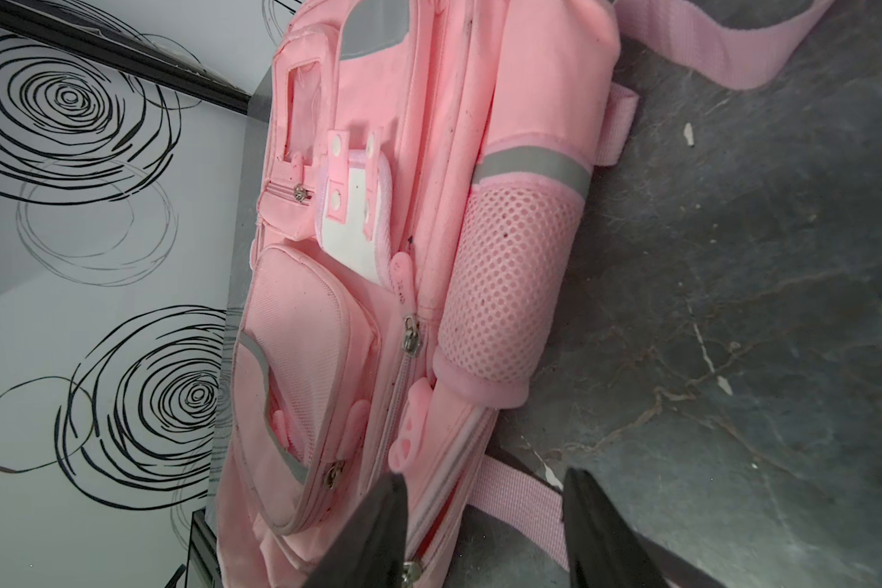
### If you had to move the pink strap @ [738, 56] by hand to line it up with the gripper, which sideways direction in the image would you move it?
Left

### Is the large pink fabric backpack @ [450, 111] farther from the gripper's fingertips than 0.06 meters, taking the shortest straight path? Answer yes or no.
Yes

### If the camera-carrying gripper advances 0.2 meters, do the fingertips stop short of the point even with the pink strap @ [738, 56]? Answer yes or no.
No

